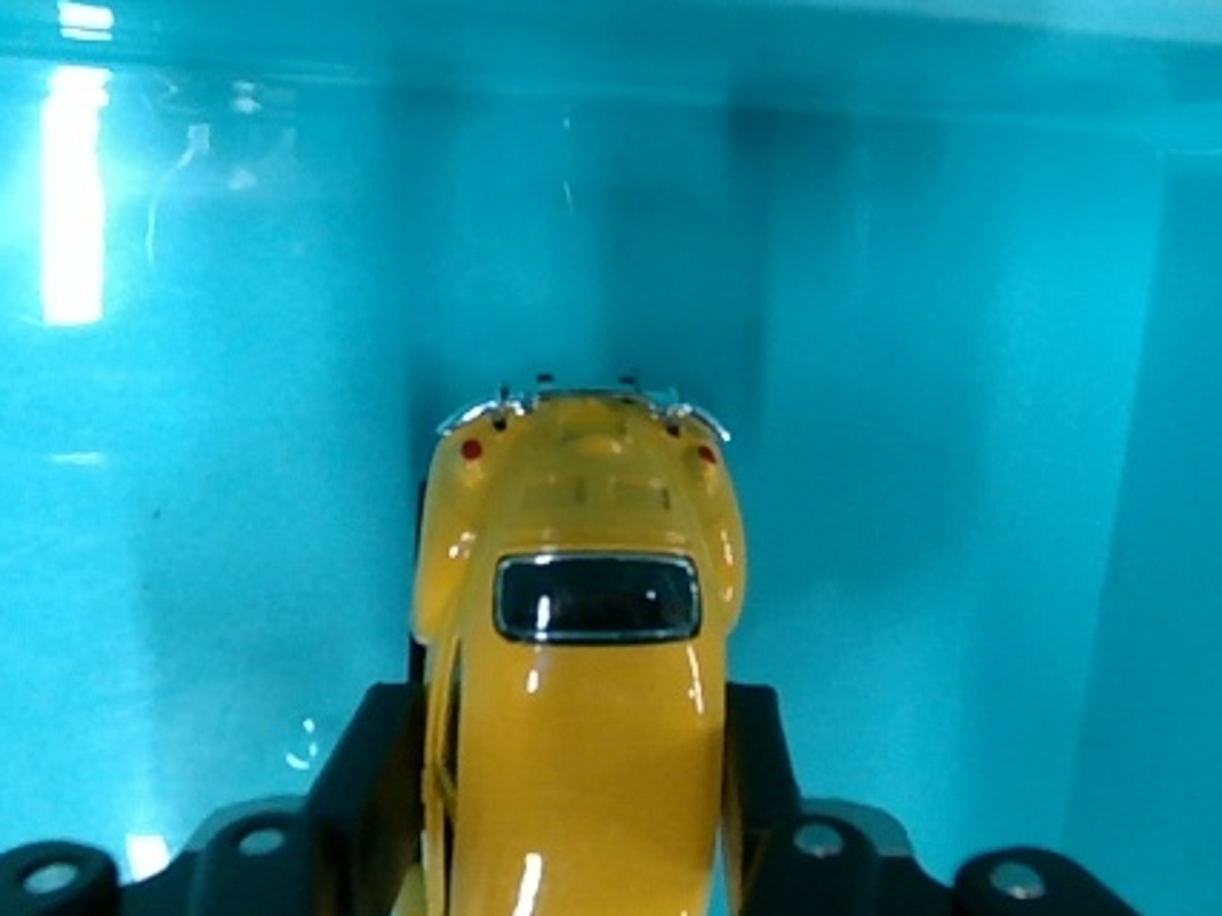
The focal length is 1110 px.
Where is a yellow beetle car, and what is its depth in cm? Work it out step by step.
Position in the image: (582, 536)
Opposite edges: (429, 691), (721, 704)
Span in pixels = sqrt((721 - 429)**2 + (704 - 691)**2) = 292 px
Actual span ~ 3.9 cm
Distance = focal length * actual span / span in pixels = 1110 * 3.9 / 292 = 14.8 cm
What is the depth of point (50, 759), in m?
0.179
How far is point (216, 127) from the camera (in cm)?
16.3
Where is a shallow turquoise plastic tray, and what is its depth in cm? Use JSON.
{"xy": [1103, 313], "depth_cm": 20.4}
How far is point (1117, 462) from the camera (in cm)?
21.3
